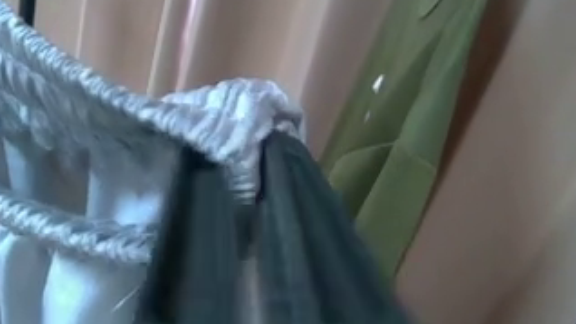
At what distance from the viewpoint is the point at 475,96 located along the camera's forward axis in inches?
24.87

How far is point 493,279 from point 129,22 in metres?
0.598

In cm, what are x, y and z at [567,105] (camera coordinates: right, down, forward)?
(25.9, -5.2, 59.2)

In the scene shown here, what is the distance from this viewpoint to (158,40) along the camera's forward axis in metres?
0.842

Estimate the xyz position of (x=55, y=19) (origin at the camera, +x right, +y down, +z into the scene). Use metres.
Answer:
(-0.385, -0.237, 0.932)

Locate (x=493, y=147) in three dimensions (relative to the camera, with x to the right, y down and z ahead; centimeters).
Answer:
(20.5, -1.4, 63.1)

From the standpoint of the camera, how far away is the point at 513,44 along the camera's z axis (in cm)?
59.5

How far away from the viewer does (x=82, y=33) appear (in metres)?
0.926

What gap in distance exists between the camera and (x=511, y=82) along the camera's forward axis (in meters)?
0.606

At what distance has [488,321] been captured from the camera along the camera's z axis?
2.327 feet

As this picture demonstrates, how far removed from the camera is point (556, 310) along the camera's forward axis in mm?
666

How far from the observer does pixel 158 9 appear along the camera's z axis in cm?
82.4

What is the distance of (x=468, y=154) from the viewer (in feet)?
2.118
